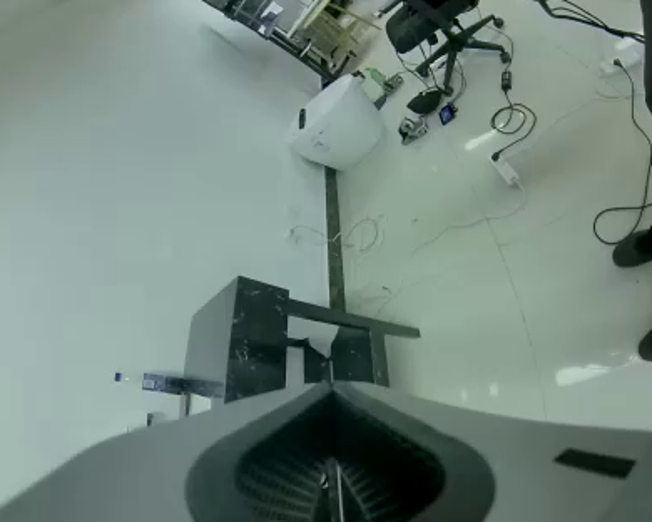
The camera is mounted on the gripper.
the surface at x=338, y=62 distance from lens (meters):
3.07
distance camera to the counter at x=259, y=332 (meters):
0.70
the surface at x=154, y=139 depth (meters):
1.32
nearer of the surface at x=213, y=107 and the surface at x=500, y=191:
surface at x=500, y=191
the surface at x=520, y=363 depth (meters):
0.85
